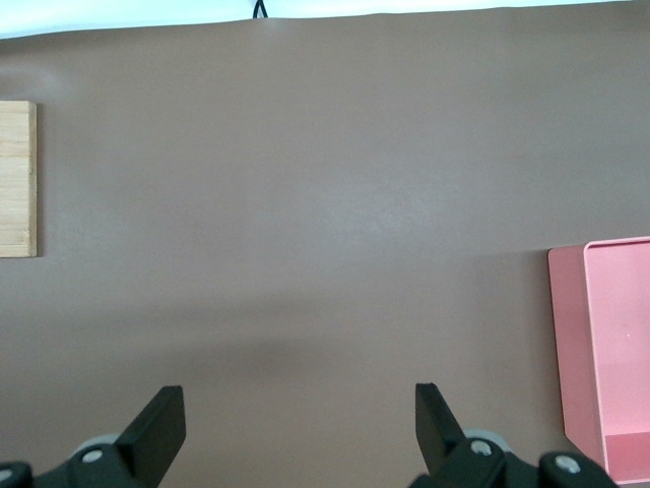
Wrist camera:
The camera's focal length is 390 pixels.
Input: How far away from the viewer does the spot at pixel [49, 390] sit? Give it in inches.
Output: approx. 23.7 in
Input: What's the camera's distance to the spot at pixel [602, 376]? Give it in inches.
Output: approx. 23.9 in
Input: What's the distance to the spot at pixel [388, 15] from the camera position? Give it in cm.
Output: approx. 62.0 cm
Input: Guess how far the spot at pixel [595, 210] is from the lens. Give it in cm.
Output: approx. 61.9 cm
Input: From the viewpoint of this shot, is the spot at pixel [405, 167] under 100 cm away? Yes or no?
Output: yes
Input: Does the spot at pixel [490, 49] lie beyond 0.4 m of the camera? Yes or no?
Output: yes
